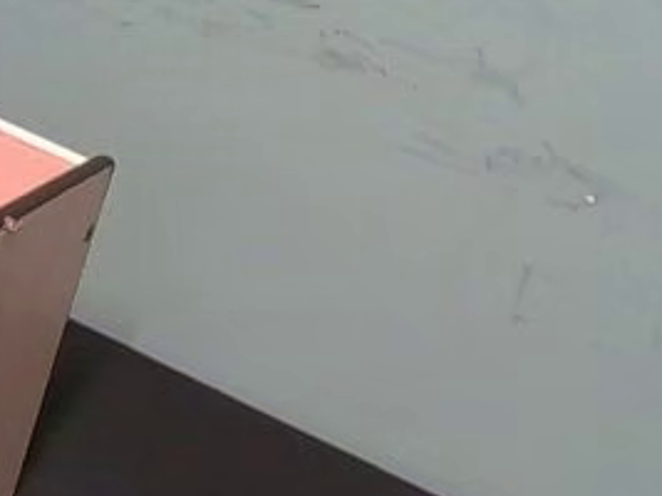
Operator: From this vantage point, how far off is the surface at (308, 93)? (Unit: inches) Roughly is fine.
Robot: about 17 in
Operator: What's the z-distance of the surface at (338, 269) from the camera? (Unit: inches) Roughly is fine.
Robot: about 18 in
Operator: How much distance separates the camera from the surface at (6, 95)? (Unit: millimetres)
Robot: about 464 mm
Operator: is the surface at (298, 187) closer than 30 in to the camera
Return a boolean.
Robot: true
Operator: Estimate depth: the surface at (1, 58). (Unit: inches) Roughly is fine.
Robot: about 18 in
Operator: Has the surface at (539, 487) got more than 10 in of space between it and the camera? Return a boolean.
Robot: true
